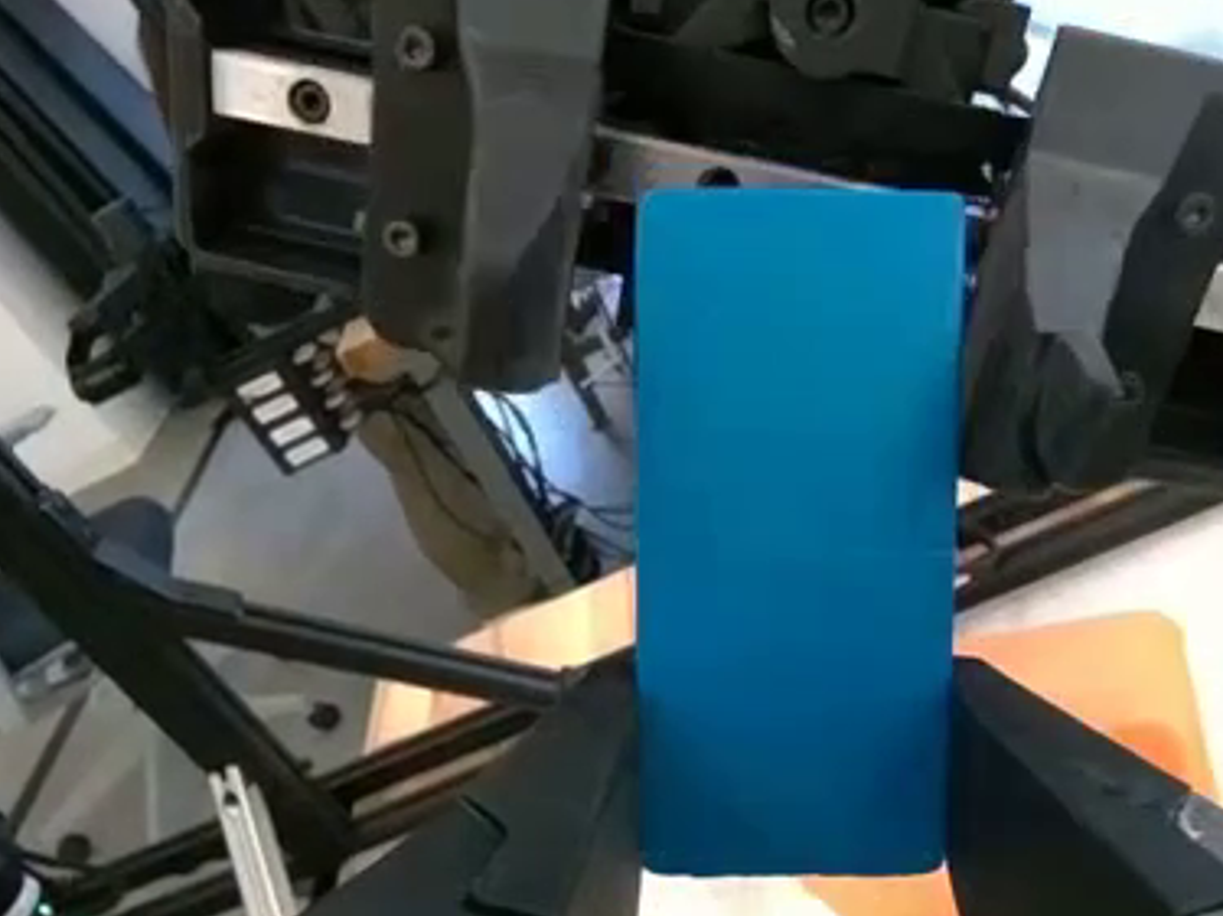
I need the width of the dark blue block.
1.2 inches

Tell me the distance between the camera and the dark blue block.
3.9 inches

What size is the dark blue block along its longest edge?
2.5 inches

